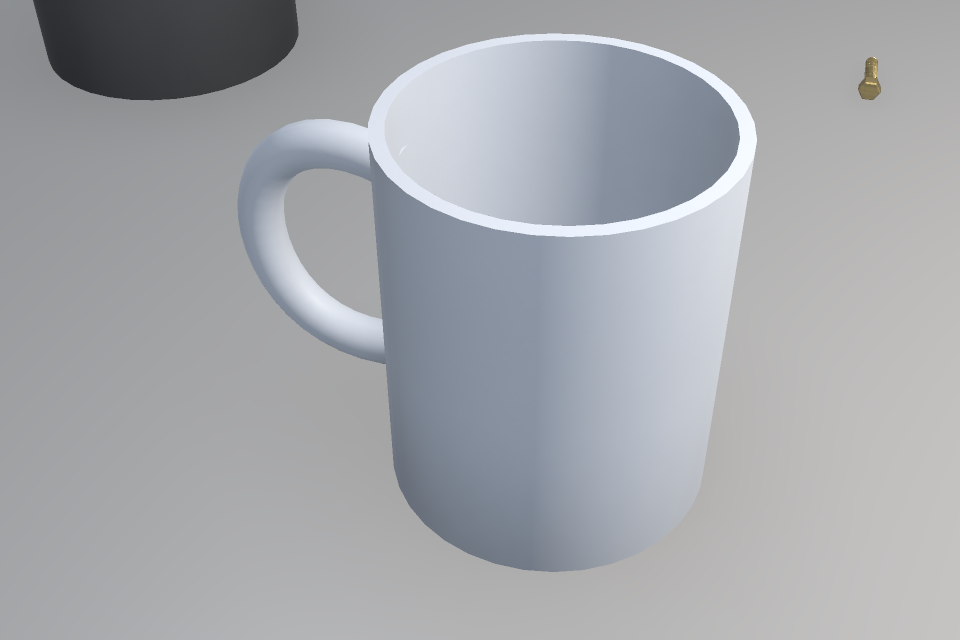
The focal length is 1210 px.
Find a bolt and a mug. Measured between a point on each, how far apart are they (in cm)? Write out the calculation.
Bolt: at (870, 80), depth ≈ 39.3 cm
Mug: at (526, 321), depth ≈ 20.7 cm
Gap across the image ≈ 14.2 cm
Depth gap = 39.3 − 20.7 = 18.6 cm
Total distance = √(gap across the image² + depth gap²) = √(14.2² + 18.6²) = 23.4 cm
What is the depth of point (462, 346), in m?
0.216
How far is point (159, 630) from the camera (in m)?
0.239
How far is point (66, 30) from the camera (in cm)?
39.1
